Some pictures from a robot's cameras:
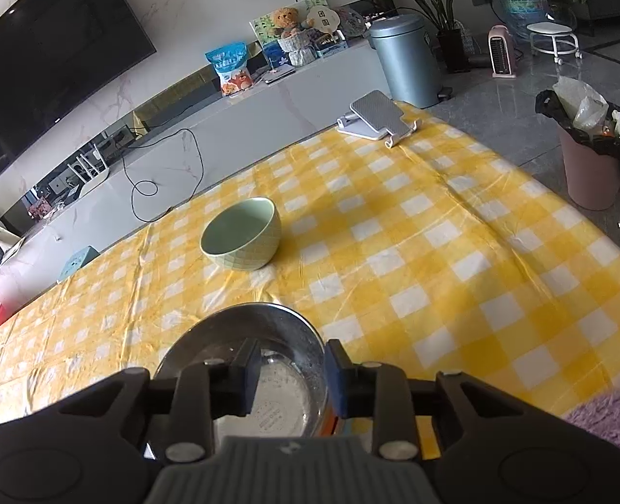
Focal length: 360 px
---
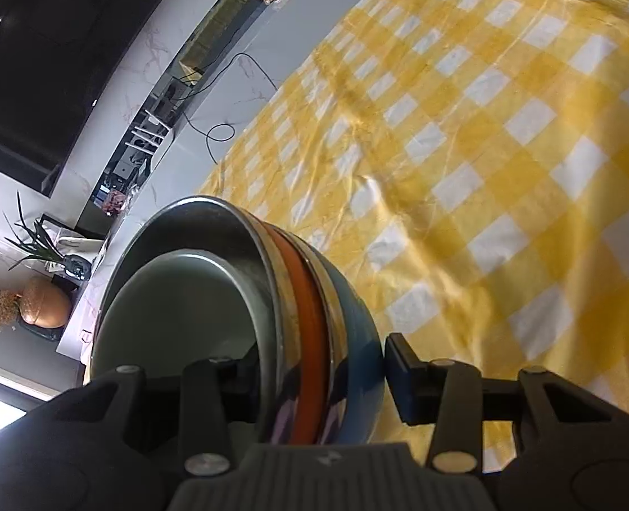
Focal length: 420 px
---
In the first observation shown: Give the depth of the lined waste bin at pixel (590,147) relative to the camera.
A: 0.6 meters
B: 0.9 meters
A

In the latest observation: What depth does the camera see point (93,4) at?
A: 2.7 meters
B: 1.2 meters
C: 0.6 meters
B

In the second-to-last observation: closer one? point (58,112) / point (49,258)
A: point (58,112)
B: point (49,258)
A

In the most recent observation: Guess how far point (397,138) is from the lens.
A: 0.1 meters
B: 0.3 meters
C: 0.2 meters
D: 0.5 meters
B

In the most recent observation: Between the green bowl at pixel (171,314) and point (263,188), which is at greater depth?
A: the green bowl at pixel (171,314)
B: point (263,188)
B

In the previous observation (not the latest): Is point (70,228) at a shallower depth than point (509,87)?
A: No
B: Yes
A

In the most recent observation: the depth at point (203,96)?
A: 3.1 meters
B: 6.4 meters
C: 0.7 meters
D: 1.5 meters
D

